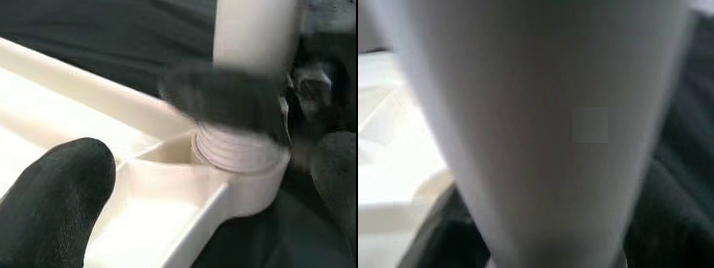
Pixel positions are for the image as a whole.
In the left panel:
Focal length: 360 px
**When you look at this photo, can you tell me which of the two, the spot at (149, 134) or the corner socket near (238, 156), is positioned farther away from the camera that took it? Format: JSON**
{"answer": "spot at (149, 134)"}

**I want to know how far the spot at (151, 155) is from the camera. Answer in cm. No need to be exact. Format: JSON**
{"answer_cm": 20}

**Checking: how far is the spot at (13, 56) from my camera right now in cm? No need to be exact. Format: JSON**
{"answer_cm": 27}

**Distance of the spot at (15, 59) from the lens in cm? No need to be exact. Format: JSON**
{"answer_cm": 27}

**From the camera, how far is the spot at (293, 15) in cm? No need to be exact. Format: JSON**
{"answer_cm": 14}

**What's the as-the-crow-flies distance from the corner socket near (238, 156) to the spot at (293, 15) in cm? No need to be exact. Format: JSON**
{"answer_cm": 7}

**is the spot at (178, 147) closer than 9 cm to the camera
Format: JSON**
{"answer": false}

